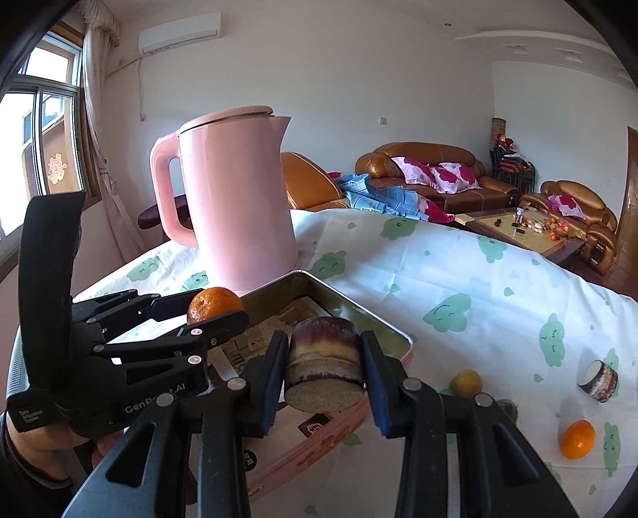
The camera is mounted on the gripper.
* **measured distance the spot at 296,82 to the spot at 343,98 (m):** 0.53
* **the spot at 374,137 distance to camera (m):** 2.39
* **sensor-to-spot at 304,186 distance (m):** 1.17
* **the spot at 343,98 depth (m):** 2.07
* **the spot at 453,144/the spot at 296,82 farther from lens:** spot at 453,144
* **distance from camera to the spot at 211,190 (m):** 0.24
* **depth to the spot at 369,344 (m):** 0.10
* **straight-line distance the spot at 374,137 to the spot at 211,190 (m):** 2.69
